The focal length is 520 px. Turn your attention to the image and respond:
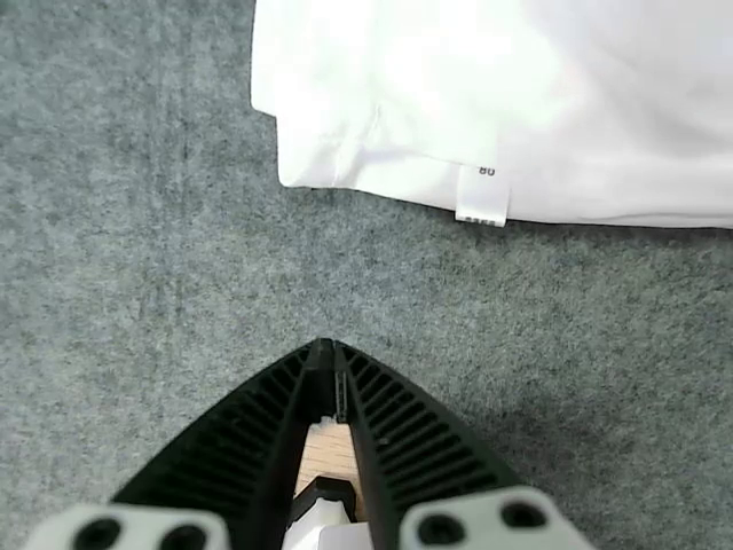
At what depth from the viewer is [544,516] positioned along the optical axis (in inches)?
2.89

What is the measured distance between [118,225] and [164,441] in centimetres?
8.5

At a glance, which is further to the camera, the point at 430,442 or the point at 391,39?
the point at 391,39

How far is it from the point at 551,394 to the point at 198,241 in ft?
0.444

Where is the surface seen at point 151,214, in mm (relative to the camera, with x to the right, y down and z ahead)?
(-66, -18, 171)

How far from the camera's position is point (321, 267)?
0.572 feet

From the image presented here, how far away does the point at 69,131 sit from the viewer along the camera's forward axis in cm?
16.3

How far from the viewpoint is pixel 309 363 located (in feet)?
0.396

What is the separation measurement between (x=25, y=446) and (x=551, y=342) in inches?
7.89

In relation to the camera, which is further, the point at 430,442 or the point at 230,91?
the point at 230,91

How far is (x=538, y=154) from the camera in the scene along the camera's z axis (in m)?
0.157

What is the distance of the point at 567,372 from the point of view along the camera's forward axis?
186 millimetres

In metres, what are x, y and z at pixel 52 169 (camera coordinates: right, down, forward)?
(-0.096, -0.032, 0.167)

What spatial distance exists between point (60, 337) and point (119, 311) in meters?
0.025

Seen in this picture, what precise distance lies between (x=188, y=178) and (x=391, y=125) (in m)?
0.066

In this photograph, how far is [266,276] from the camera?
0.176m

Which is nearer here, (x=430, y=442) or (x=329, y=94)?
(x=430, y=442)

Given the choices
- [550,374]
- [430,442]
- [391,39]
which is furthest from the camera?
[550,374]

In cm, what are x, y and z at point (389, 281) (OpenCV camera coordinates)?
(1.3, 0.4, 17.6)

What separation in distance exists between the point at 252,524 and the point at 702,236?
165 mm

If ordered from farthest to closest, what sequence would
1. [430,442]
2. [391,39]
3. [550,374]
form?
[550,374], [391,39], [430,442]

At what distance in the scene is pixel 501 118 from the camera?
0.506 feet

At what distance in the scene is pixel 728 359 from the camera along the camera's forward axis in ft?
0.599
